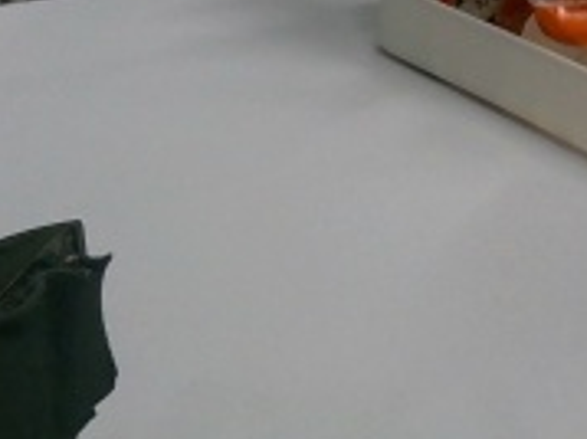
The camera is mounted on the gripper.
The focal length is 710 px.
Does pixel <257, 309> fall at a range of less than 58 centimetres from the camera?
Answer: Yes.
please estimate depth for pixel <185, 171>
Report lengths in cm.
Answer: 33.2
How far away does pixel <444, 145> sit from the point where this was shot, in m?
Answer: 0.391
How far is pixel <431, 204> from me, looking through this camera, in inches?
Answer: 13.4
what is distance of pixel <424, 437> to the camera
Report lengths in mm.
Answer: 229
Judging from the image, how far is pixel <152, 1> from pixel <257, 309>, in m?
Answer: 0.294
